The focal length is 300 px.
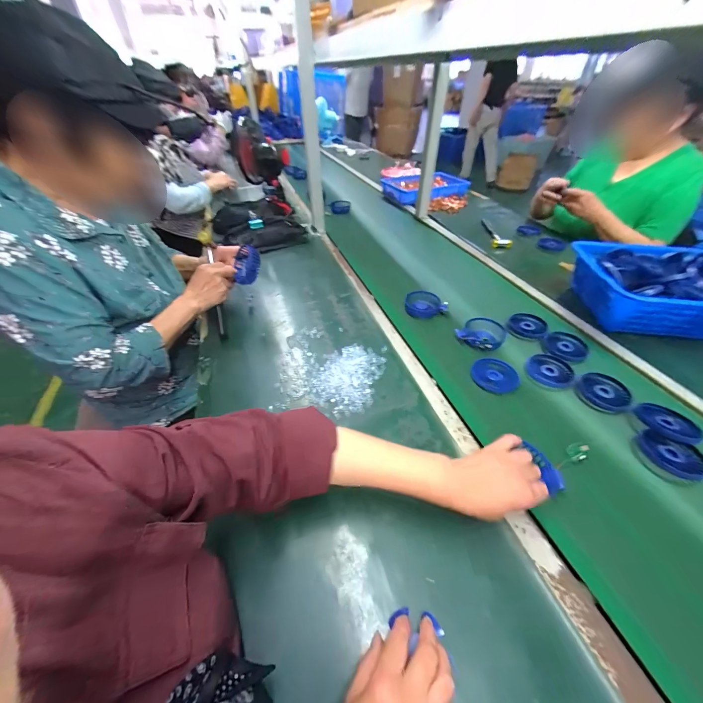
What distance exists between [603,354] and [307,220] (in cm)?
111.1

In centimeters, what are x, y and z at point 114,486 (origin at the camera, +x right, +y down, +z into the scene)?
(-16.7, 9.5, 20.9)

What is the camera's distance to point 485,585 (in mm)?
354

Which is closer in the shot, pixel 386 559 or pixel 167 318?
pixel 386 559

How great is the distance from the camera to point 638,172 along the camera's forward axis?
94.6 cm

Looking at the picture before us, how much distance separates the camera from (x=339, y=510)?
42.5 cm

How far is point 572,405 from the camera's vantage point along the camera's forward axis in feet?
1.839

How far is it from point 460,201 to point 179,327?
1.271 metres

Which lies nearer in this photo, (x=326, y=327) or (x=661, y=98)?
(x=326, y=327)

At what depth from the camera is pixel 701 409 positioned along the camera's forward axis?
53.8 centimetres

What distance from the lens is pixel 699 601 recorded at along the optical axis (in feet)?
1.160

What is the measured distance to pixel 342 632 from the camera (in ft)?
1.109

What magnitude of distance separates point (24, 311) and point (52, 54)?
35.4 centimetres

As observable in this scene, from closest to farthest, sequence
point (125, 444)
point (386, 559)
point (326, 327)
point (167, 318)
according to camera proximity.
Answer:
point (125, 444), point (386, 559), point (167, 318), point (326, 327)

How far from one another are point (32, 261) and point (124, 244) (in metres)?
0.193

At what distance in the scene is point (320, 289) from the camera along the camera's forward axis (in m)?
0.822

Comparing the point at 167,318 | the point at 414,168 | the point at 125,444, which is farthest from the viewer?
the point at 414,168

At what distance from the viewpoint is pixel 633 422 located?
1.699ft

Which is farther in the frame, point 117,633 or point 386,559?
point 386,559

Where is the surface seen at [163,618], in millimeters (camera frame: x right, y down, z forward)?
(-143, 204, 227)

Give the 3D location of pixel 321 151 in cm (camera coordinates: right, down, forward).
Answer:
(-21.6, -145.5, 216.6)

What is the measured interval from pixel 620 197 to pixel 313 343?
3.748 feet

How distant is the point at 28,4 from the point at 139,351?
1.553 feet
